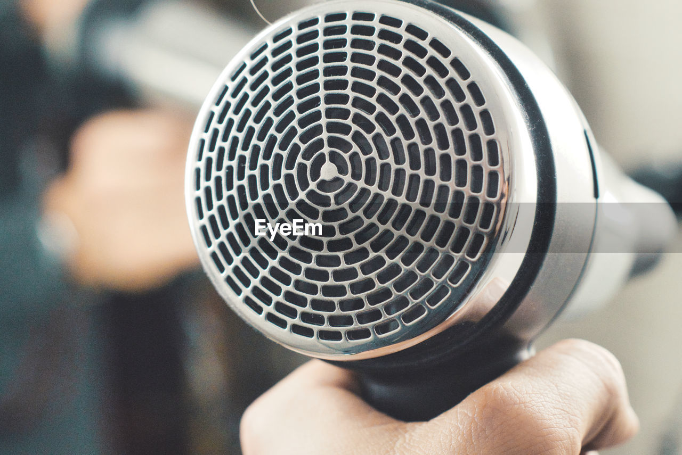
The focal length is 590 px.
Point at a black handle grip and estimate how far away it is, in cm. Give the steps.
Pixel: (438, 381)
Edge pixels: (368, 402), (529, 354)
Size in pixels = √((529 - 368)² + (402 - 354)²) = 168 px
Actual size ≈ 4.3 cm
Depth = focal length · actual size / size in pixels = 590 · 4.3 / 168 = 15.1 cm
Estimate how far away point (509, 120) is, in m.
0.119
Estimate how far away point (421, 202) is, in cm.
11.9
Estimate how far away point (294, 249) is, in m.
0.130
